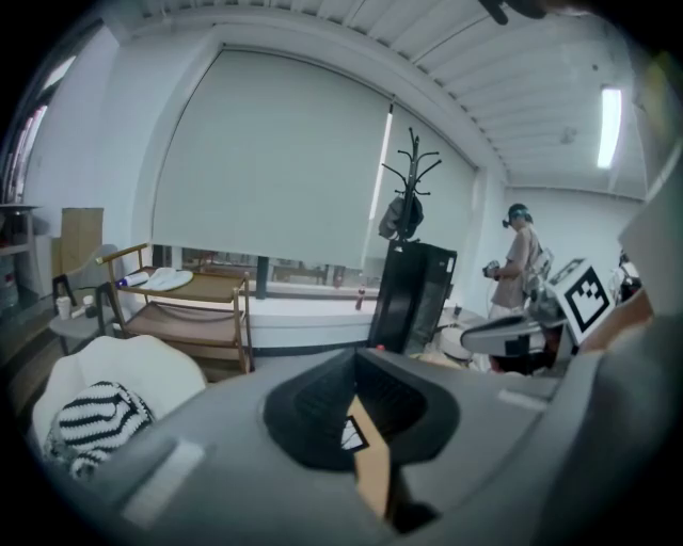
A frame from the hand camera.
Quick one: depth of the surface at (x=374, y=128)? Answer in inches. 44
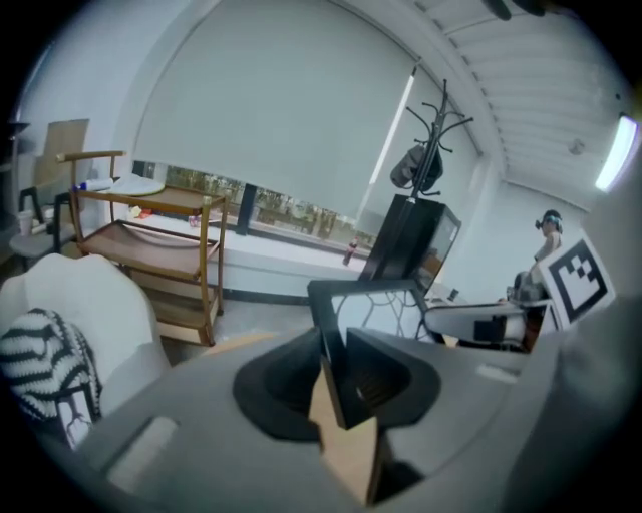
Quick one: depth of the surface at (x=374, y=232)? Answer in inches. 52
